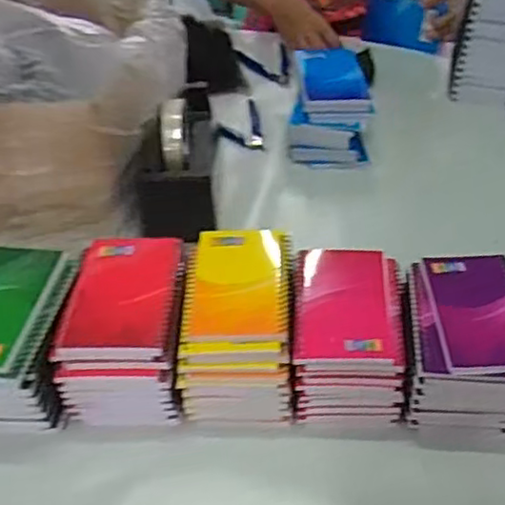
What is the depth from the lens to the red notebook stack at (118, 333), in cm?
57.1
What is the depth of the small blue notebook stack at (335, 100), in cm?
83.9
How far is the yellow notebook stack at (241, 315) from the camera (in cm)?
58.3
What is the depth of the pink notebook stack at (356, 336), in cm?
58.3
